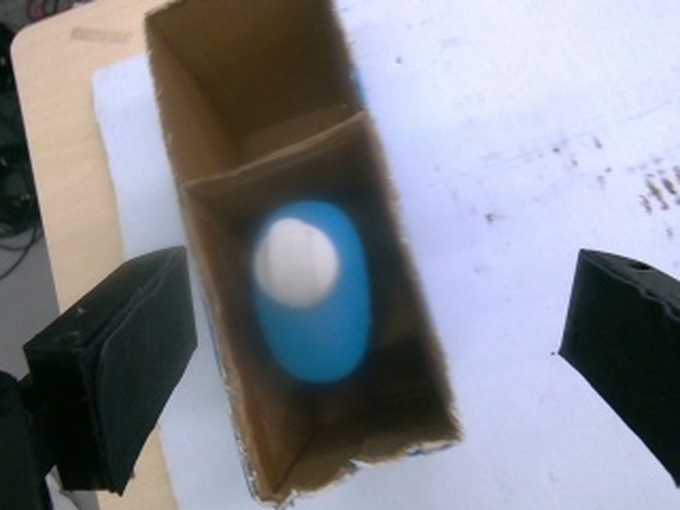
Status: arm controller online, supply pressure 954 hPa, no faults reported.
In this image, which is closer: pixel (434, 94) or the blue bottle located at (311, 290)?
Answer: the blue bottle located at (311, 290)
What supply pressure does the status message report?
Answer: 954 hPa.
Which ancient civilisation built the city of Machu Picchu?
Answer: Machu Picchu was built by the Inca civilisation.
What's the distance from my viewpoint to pixel (43, 243)?
Answer: 111.1cm
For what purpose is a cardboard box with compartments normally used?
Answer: Storing and separating items.
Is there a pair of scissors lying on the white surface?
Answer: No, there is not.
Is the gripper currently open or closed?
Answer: The gripper is open, with its two jaws spread well apart.
